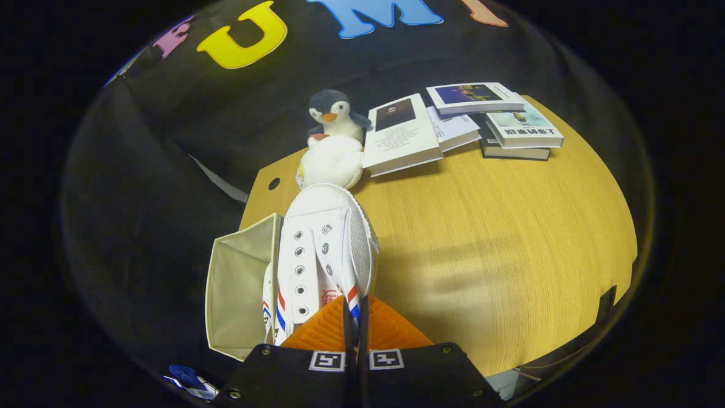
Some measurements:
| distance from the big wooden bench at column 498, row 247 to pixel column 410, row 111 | 583mm |
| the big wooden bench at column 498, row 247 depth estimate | 422mm |
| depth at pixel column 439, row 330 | 375mm |
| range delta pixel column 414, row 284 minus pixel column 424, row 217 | -86mm |
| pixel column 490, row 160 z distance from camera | 540mm |
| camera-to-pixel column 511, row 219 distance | 441mm |
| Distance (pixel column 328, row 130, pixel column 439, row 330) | 832mm |
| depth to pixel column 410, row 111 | 655mm |
